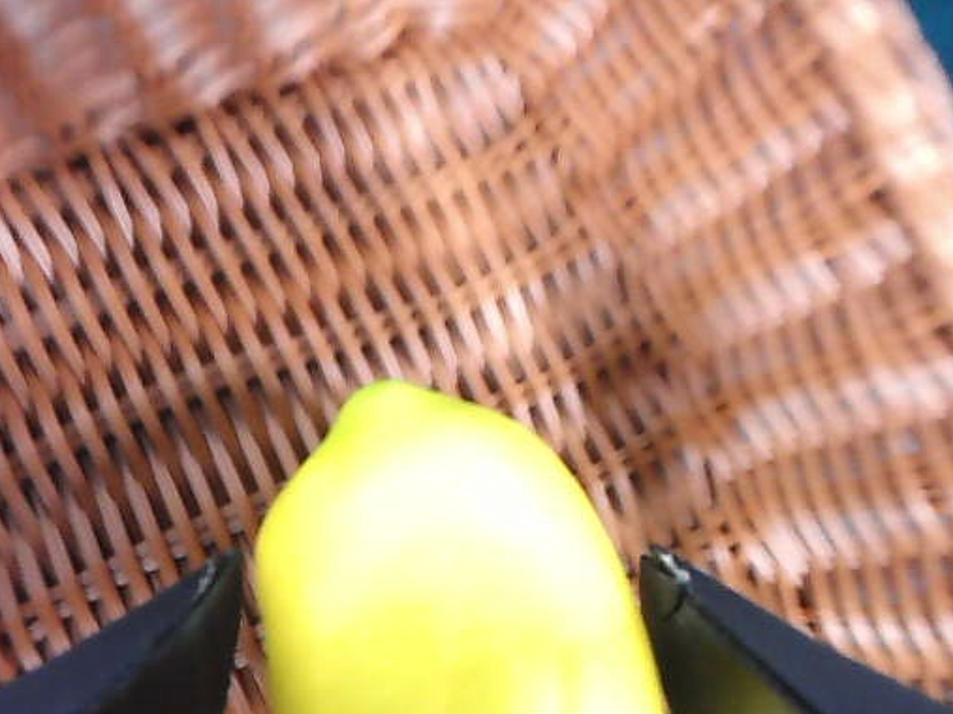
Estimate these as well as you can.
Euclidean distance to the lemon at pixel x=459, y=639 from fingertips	3.0 cm
